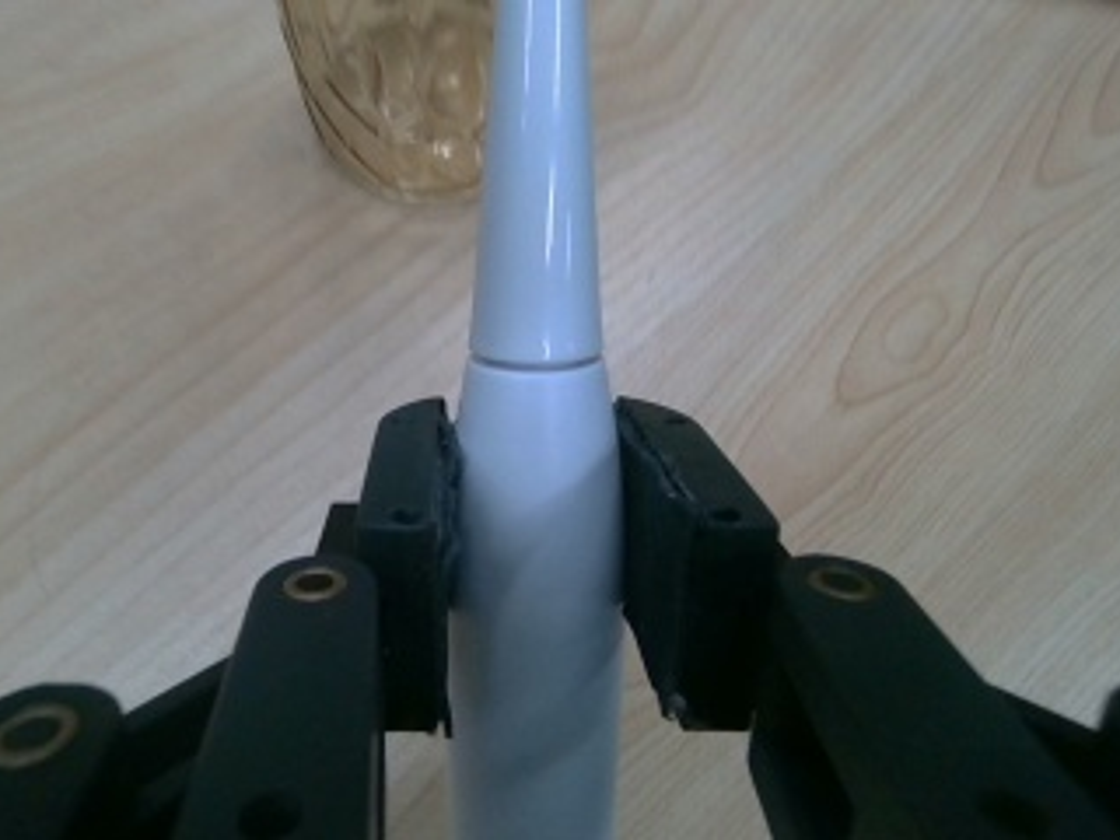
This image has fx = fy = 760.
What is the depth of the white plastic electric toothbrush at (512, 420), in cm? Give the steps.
Real size: about 1.9 cm
Edges: (456, 420), (610, 420)
Size in the image = 610 - 456 = 154 px
Depth = focal length * real size / size in the image = 760 * 1.9 / 154 = 9.4 cm
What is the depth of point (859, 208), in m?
0.217
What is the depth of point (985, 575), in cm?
18.5
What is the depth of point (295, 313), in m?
0.205
